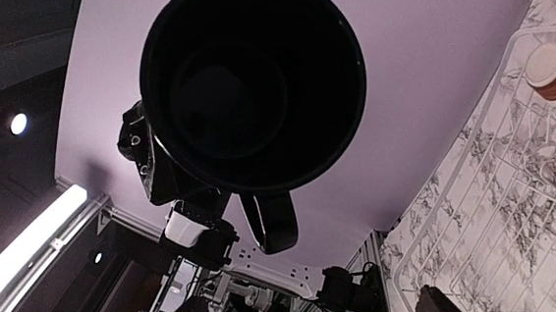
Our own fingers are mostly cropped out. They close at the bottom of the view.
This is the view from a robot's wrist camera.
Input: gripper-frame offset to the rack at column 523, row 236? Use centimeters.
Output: right: 29.3cm, down: 20.0cm and forward: 22.5cm
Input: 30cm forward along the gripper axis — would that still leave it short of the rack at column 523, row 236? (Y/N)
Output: N
